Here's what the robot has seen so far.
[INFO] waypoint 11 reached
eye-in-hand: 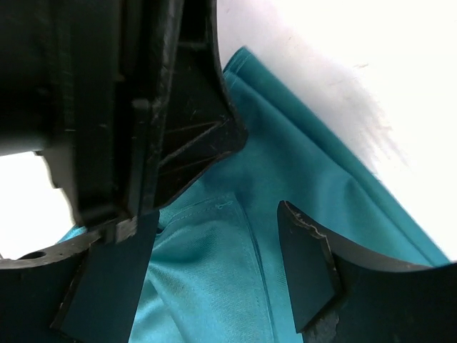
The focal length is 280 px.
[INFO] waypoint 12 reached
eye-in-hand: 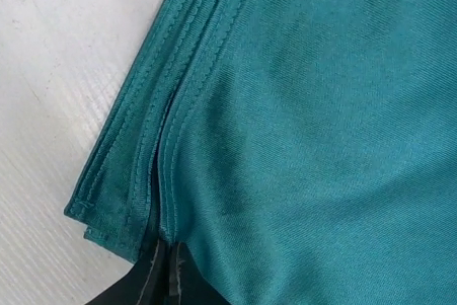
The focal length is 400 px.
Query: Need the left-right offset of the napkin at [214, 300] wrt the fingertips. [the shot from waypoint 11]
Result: Left by 0.3 cm.
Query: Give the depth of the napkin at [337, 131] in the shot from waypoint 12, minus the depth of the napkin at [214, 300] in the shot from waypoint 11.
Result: -4.3 cm.
